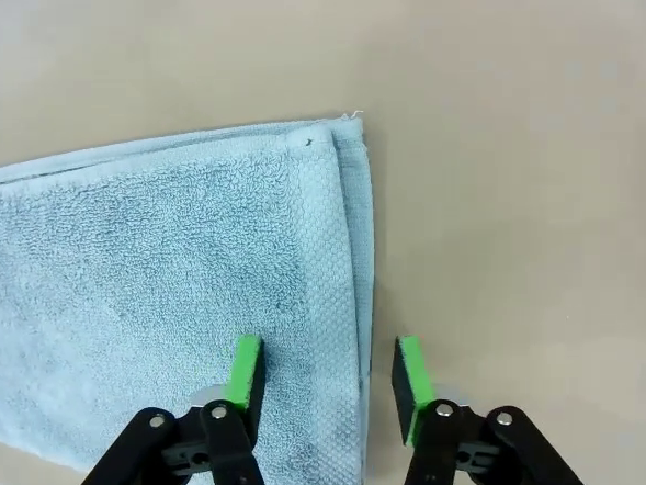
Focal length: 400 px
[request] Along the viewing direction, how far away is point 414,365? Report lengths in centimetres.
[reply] 11.5
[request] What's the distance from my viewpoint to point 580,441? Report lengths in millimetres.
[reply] 155
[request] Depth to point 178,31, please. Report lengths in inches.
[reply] 5.2
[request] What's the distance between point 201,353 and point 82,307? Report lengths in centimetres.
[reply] 6.1
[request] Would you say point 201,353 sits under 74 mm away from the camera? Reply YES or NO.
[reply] NO
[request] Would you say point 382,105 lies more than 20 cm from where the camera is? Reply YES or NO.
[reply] NO
